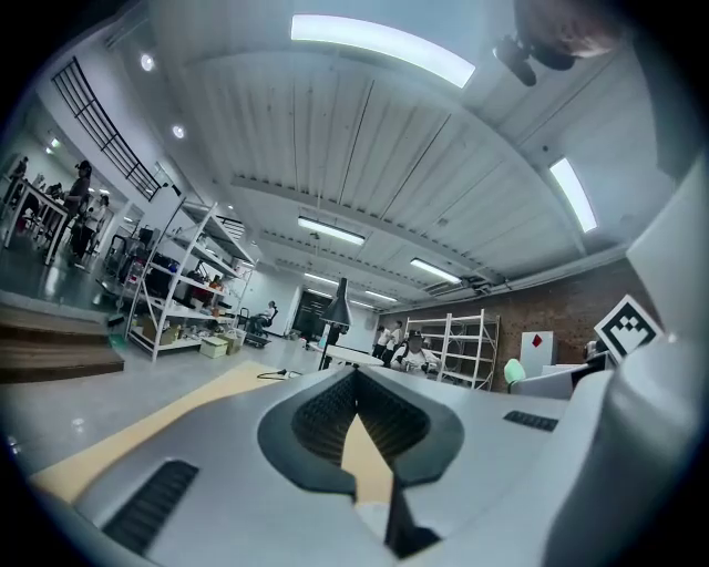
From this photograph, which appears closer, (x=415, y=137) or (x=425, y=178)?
(x=415, y=137)

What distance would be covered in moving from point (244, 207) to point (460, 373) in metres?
6.440

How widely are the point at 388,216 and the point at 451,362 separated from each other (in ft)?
13.046

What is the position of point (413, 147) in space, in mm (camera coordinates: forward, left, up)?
(1473, -636, 1487)

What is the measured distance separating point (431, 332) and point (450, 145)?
476.7cm

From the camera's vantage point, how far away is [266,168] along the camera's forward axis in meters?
2.170

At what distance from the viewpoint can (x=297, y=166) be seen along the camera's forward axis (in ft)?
6.807

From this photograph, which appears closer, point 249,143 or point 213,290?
point 249,143

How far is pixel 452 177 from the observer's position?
5.444 ft

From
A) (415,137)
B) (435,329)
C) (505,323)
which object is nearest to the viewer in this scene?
(415,137)

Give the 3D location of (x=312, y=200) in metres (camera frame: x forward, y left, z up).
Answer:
(2.570, 0.703, 1.382)

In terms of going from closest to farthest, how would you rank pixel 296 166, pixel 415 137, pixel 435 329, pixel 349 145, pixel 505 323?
1. pixel 415 137
2. pixel 349 145
3. pixel 296 166
4. pixel 505 323
5. pixel 435 329

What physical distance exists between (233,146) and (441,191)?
3100 millimetres

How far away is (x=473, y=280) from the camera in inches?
143.97

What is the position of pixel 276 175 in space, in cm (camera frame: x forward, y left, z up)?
(229.4, 128.1, 176.6)

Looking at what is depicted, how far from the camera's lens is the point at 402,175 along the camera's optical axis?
1870 millimetres

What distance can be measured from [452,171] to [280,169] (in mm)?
2398

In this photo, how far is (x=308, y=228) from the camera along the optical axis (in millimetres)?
3650

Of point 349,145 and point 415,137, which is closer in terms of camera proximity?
point 415,137

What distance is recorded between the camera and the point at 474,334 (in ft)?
11.851

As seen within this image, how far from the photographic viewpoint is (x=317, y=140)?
1.624 metres

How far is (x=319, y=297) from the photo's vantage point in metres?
5.605

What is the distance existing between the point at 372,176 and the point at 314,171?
0.856m
